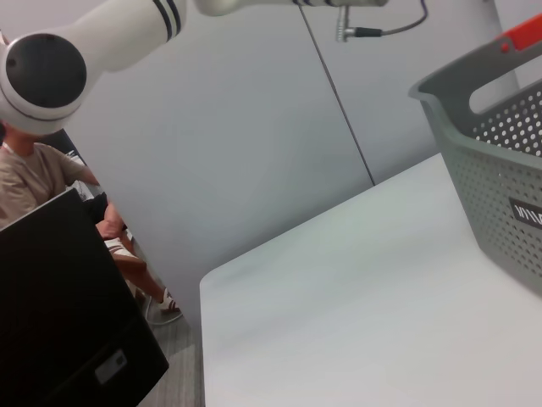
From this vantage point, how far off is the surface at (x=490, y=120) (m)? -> approx. 0.542 meters
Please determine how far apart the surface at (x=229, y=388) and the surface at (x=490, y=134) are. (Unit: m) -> approx. 0.385 meters
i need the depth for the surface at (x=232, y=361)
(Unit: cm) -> approx. 58.7 centimeters
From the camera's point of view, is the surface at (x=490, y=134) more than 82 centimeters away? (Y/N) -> N
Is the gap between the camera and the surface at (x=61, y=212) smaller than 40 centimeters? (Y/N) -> N
